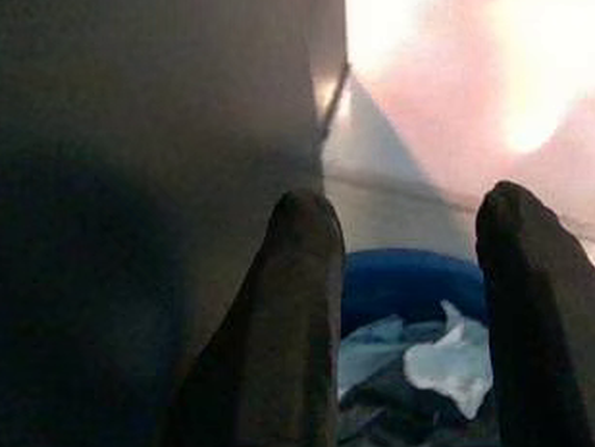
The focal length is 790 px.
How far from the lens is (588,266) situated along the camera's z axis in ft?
0.267

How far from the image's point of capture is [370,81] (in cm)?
88.5

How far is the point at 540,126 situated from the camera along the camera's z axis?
33.54 inches

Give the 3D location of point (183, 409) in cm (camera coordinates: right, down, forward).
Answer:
(-1.0, 1.6, 7.0)

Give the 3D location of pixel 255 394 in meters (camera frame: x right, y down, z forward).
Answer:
(-0.003, 0.014, 0.067)

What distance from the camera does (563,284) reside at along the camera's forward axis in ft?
0.253

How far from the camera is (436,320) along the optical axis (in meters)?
0.577

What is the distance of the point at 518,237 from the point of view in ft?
0.277

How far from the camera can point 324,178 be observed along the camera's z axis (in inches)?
33.27

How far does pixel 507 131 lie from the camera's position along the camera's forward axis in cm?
85.2

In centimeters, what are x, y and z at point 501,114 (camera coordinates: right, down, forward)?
(22.8, -12.1, 86.0)

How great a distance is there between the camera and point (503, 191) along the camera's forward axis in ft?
0.311
